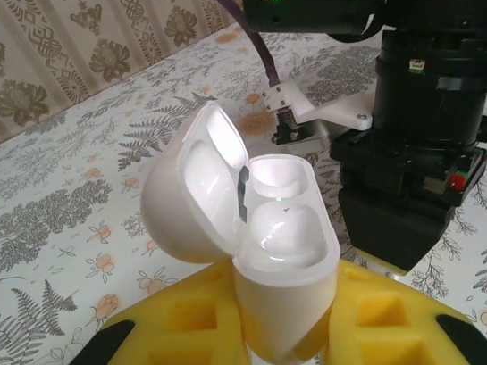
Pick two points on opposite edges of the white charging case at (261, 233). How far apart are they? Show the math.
Actual span ≈ 4.4 cm
Endpoints: (173, 139), (329, 306)
Span in pixels = √((329 − 173)² + (306 − 139)²) = 229 px
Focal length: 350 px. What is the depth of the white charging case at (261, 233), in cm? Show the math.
Depth = focal length × actual span / span in pixels = 350 × 4.4 / 229 = 6.7 cm
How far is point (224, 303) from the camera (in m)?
0.068
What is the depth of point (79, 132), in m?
0.462
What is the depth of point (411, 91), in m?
0.168
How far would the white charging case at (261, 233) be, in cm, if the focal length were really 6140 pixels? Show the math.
Depth = focal length × actual span / span in pixels = 6140 × 4.4 / 229 = 118.0 cm
